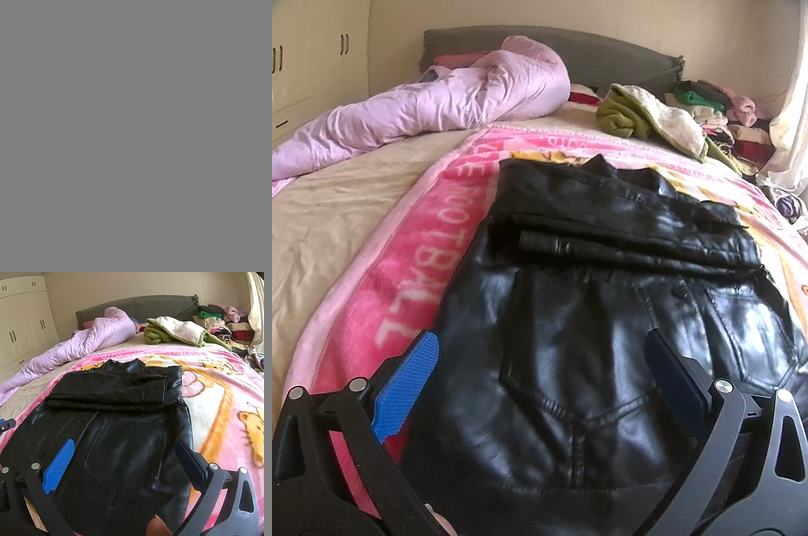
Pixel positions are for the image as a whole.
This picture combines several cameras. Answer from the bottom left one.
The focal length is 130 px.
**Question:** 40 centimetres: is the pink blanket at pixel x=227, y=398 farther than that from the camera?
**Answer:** No

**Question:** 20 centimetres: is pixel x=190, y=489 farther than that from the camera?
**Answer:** No

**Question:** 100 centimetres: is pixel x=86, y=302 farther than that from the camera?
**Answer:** Yes

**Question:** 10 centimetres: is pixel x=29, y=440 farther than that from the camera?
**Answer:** Yes

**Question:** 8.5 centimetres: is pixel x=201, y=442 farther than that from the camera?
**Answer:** Yes

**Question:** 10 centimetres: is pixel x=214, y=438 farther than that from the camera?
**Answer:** Yes

